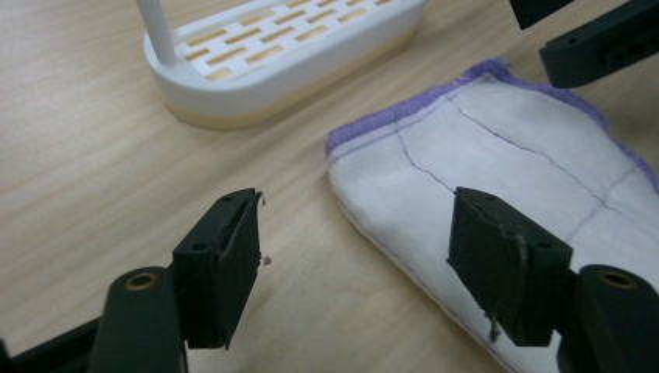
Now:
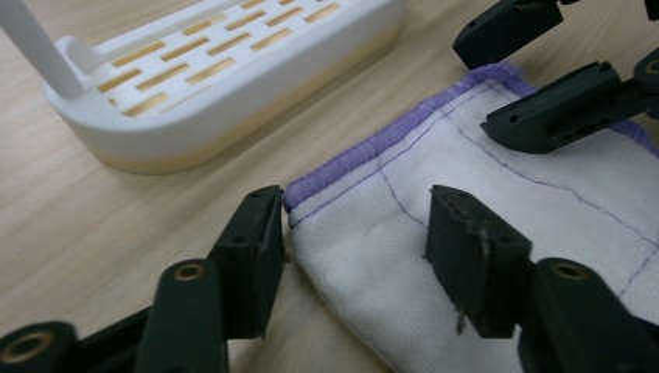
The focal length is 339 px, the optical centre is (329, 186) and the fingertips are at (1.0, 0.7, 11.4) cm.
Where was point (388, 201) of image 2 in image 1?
[401, 154]
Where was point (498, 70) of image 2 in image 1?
[493, 64]
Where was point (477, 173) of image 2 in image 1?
[473, 141]
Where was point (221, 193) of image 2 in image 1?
[269, 148]
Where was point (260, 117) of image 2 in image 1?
[301, 93]
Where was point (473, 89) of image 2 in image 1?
[472, 81]
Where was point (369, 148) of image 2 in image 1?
[390, 114]
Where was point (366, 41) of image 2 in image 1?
[386, 40]
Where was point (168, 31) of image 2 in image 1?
[229, 22]
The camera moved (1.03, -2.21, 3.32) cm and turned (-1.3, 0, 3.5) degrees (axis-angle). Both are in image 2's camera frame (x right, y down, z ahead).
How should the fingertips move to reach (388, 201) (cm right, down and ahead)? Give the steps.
In image 1: (401, 154)
Lens distortion: small
Without the rotation = (401, 154) rotated by (1.3, 0, -3.5) degrees = (399, 142)
Disparity in y = 142 − 201 = -59 px
Pixels from centre = 142 − 186 = -44 px
Depth = (focal length × move down − pixels from centre × move ahead) / disparity = (339 × (-2.21) − (-44) × 3.32) / (-59) = (-749.19 − (-146.08)) / (-59) = -603.11 / (-59) = 10.2 cm
Right of the camera = (x − centre x) × depth / focal length = (388 − 329) × 10.2 / 339 = 1.8 cm
Down from the camera = (y − centre y) × depth / focal length = (201 − 186) × 10.2 / 339 = 0.5 cm
Offset = (right, down, depth) − fingertips = (1.8, 0.5, 10.2) − (1.0, 0.7, 11.4) = (0.8, -0.2, -1.2) cm
Between the fingers? yes
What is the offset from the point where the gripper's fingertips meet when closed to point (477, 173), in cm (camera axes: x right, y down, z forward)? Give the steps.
In image 1: (473, 141)
Lens distortion: small
Without the rotation = (473, 141) rotated by (1.3, 0, -3.5) degrees = (470, 124)
Disparity in y = 124 − 173 = -49 px
Pixels from centre = 124 − 186 = -62 px
Depth = (focal length × move down − pixels from centre × move ahead) / disparity = (339 × (-2.21) − (-62) × 3.32) / (-49) = (-749.19 − (-205.84)) / (-49) = -543.35 / (-49) = 11.1 cm
Right of the camera = (x − centre x) × depth / focal length = (477 − 329) × 11.1 / 339 = 4.8 cm
Down from the camera = (y − centre y) × depth / focal length = (173 − 186) × 11.1 / 339 = -0.4 cm
Offset = (right, down, depth) − fingertips = (4.8, -0.4, 11.1) − (1.0, 0.7, 11.4) = (3.8, -1.1, -0.3) cm
Between the fingers? maybe
